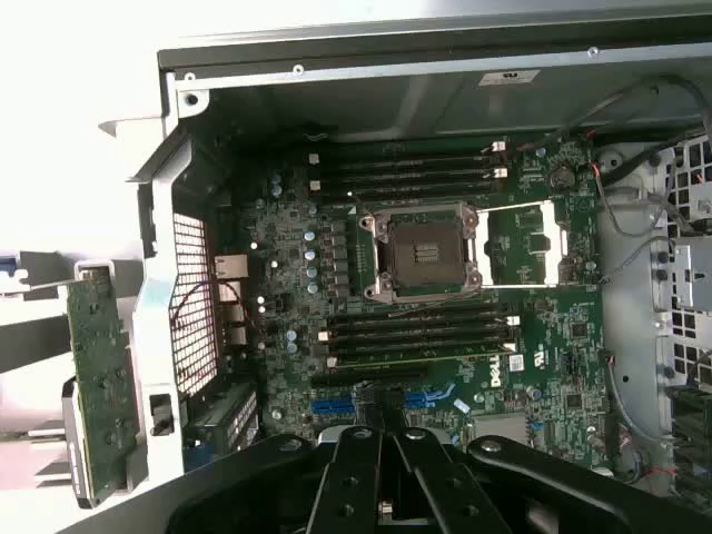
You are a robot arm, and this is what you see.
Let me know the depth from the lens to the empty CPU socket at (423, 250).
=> approx. 35.1 centimetres
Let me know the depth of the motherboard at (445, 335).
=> approx. 35.2 centimetres
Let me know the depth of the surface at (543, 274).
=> approx. 35.5 centimetres
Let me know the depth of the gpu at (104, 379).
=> approx. 30.8 centimetres
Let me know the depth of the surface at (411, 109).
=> approx. 28.9 centimetres
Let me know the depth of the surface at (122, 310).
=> approx. 36.4 centimetres
